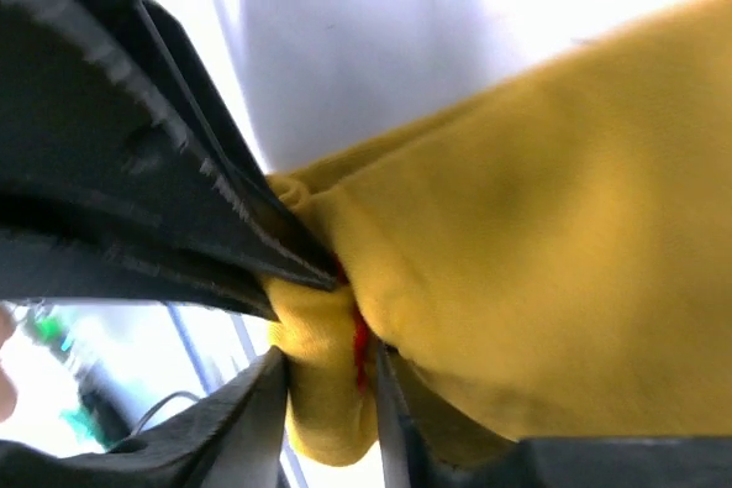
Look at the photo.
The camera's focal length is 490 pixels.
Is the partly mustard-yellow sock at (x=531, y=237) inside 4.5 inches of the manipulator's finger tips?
Yep
